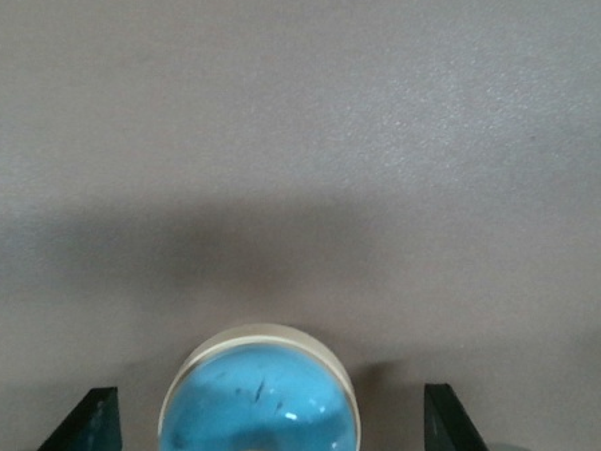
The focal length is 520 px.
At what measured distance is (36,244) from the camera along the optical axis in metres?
0.171

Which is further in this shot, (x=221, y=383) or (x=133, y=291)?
(x=133, y=291)

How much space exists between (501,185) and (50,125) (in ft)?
0.486

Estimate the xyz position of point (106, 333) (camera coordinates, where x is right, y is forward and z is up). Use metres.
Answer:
(-0.065, 0.174, -0.036)

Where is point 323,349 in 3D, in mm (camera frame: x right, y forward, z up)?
(7, 169, -40)

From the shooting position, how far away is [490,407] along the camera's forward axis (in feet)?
0.570

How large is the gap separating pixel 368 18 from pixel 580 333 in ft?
0.409

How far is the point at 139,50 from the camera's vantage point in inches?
6.50

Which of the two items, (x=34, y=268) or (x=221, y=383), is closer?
(x=221, y=383)

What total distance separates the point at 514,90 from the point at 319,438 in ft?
0.400

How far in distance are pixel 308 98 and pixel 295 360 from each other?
8.2 centimetres

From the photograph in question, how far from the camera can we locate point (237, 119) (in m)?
0.167

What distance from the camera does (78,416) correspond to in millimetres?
132

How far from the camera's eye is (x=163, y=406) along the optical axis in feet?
0.550

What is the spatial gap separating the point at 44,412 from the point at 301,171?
0.388ft

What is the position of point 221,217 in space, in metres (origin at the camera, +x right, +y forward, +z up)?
(-0.026, 0.170, 0.003)

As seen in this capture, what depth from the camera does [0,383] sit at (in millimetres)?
176

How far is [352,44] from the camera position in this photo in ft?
0.538

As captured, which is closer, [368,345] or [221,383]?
[221,383]

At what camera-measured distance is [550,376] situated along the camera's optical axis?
172 millimetres

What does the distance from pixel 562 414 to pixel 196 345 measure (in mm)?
125
